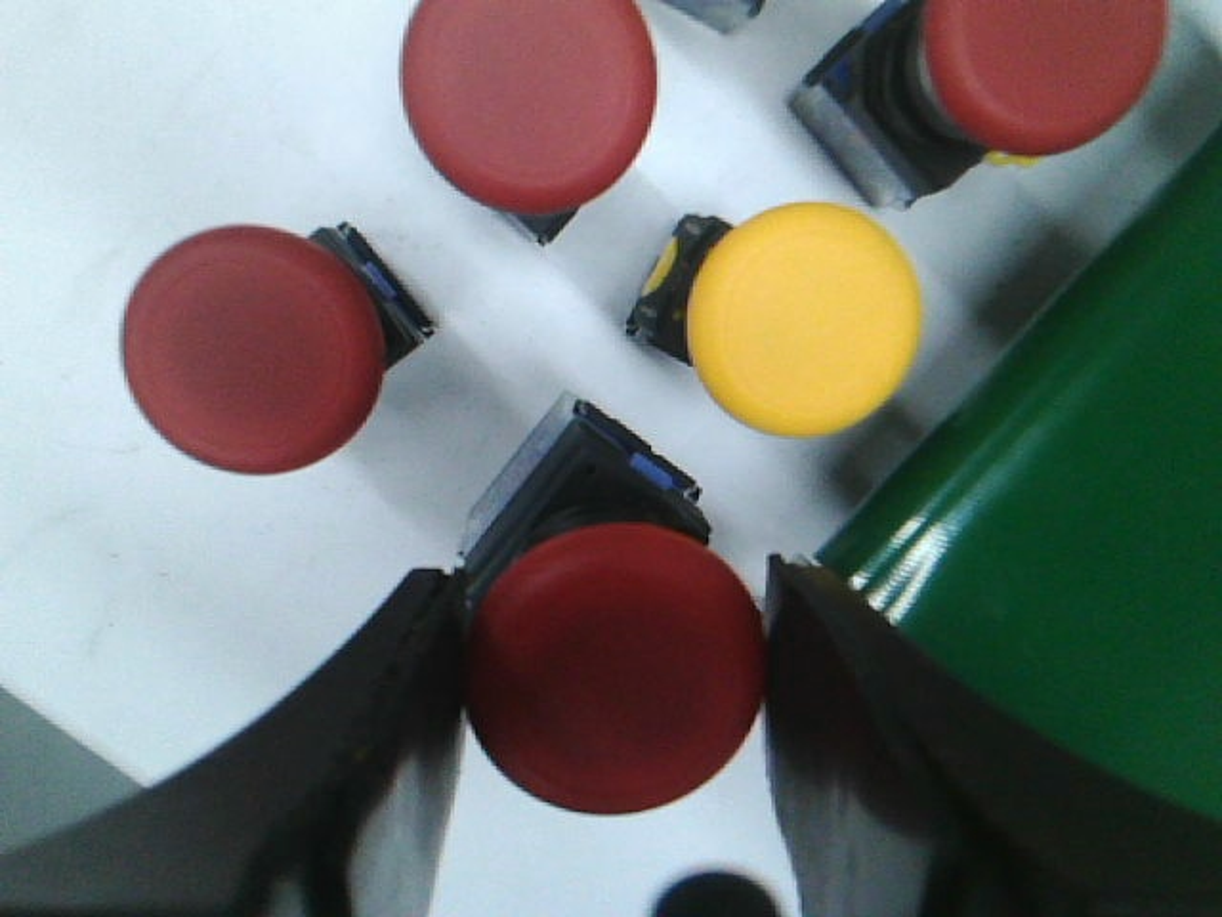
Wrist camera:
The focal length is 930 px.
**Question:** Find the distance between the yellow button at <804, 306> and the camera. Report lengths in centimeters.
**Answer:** About 14.9 centimeters.

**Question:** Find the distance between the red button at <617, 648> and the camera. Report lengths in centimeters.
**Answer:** About 11.8 centimeters.

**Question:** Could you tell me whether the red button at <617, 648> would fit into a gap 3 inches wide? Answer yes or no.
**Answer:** Yes.

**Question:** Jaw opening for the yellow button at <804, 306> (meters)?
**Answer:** About 0.037 meters.

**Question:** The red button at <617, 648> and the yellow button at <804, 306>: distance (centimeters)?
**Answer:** About 6.4 centimeters.

